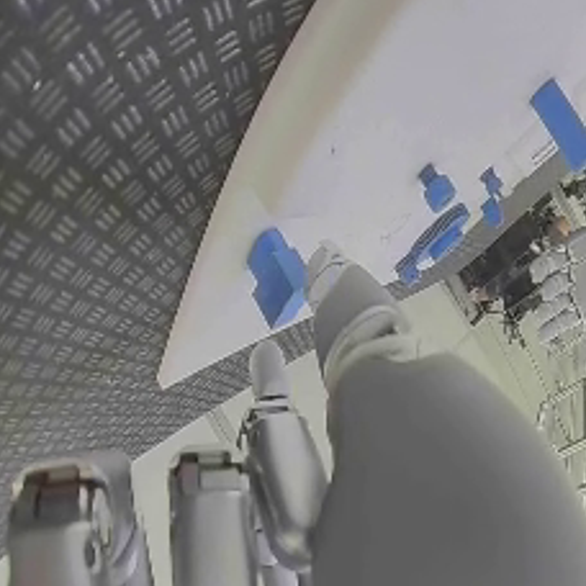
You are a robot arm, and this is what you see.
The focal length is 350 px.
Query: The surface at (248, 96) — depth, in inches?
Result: About 4 in.
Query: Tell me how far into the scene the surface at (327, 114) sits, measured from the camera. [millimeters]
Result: About 89 mm.
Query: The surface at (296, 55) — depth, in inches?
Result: About 3 in.
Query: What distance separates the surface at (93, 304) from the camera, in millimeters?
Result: About 111 mm.
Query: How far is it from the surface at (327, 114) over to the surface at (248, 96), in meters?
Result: About 0.02 m.
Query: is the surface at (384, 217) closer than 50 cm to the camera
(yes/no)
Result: Yes.
